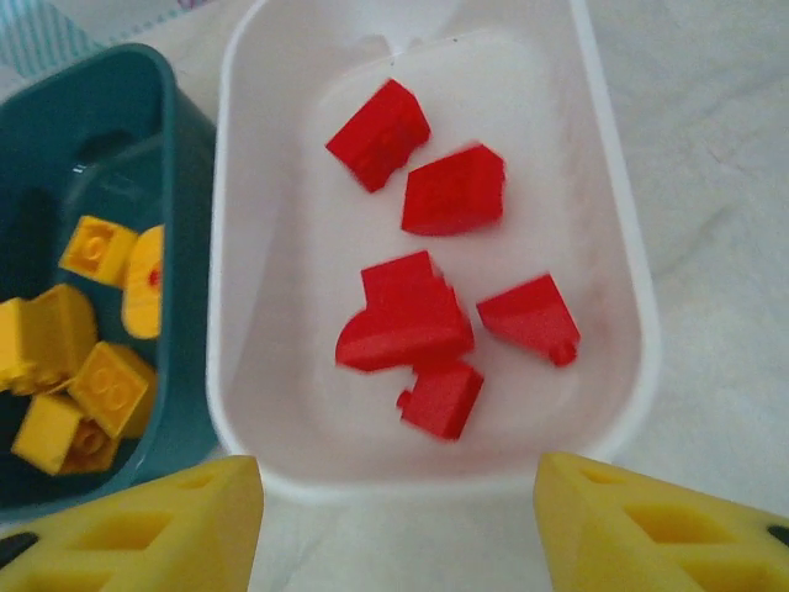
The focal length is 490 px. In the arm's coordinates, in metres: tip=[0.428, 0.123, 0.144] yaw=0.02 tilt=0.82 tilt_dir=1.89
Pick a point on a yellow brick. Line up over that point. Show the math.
Yellow brick: at (143, 278)
Where the gripper would land: (461, 469)
Offset right in the picture ≈ -0.172 m
Offset up in the picture ≈ 0.096 m
Picture right, in the arm's axes = (cos(yaw), sin(yaw)) = (cos(0.02), sin(0.02)) = (1.000, 0.020)
Picture up, in the arm's axes = (-sin(yaw), cos(yaw)) = (-0.020, 1.000)
Move = offset right × picture right + offset up × picture up = -0.172 × (1.000, 0.020) + 0.096 × (-0.020, 1.000) = (-0.174, 0.093) m
New position = tip + move = (0.428, 0.123) + (-0.174, 0.093) = (0.254, 0.216) m
Distance to move = √((-0.174)² + 0.093²) = 0.197 m
Lined up already (within 0.02 m)? 0.197 ≥ 0.02, so no
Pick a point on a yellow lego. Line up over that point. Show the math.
Yellow lego: at (96, 252)
Where the gripper would land: (461, 469)
Offset right in the picture ≈ -0.204 m
Offset up in the picture ≈ 0.115 m
Picture right, in the arm's axes = (cos(yaw), sin(yaw)) = (cos(0.02), sin(0.02)) = (1.000, 0.020)
Picture up, in the arm's axes = (-sin(yaw), cos(yaw)) = (-0.020, 1.000)
Move = offset right × picture right + offset up × picture up = -0.204 × (1.000, 0.020) + 0.115 × (-0.020, 1.000) = (-0.206, 0.111) m
New position = tip + move = (0.428, 0.123) + (-0.206, 0.111) = (0.222, 0.234) m
Distance to move = √((-0.206)² + 0.111²) = 0.234 m
Lined up already (within 0.02 m)? 0.234 ≥ 0.02, so no
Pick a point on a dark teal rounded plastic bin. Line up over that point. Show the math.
Dark teal rounded plastic bin: at (105, 141)
Where the gripper would land: (461, 469)
Offset right in the picture ≈ -0.236 m
Offset up in the picture ≈ 0.207 m
Picture right, in the arm's axes = (cos(yaw), sin(yaw)) = (cos(0.02), sin(0.02)) = (1.000, 0.020)
Picture up, in the arm's axes = (-sin(yaw), cos(yaw)) = (-0.020, 1.000)
Move = offset right × picture right + offset up × picture up = -0.236 × (1.000, 0.020) + 0.207 × (-0.020, 1.000) = (-0.240, 0.202) m
New position = tip + move = (0.428, 0.123) + (-0.240, 0.202) = (0.188, 0.325) m
Distance to move = √((-0.240)² + 0.202²) = 0.314 m
Lined up already (within 0.02 m)? 0.314 ≥ 0.02, so no
